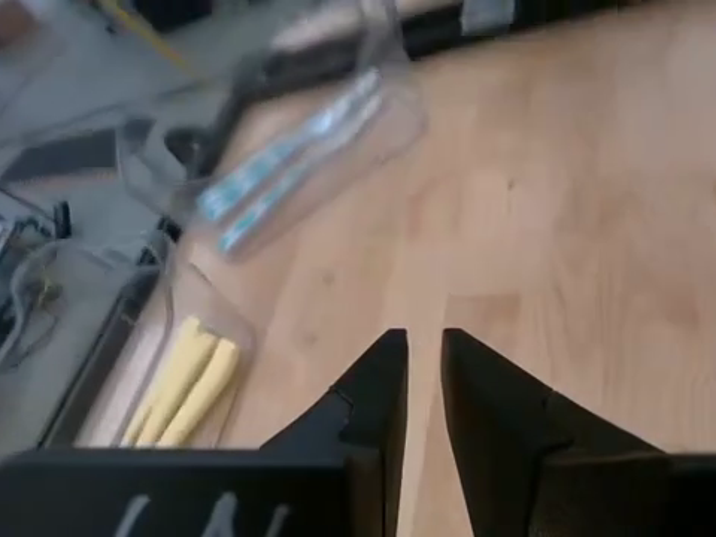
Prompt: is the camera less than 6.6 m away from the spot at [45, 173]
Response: yep

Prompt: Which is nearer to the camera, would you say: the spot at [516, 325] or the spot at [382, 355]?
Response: The spot at [382, 355] is nearer the lens.

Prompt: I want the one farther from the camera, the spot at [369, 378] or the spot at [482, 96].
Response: The spot at [482, 96] is farther.

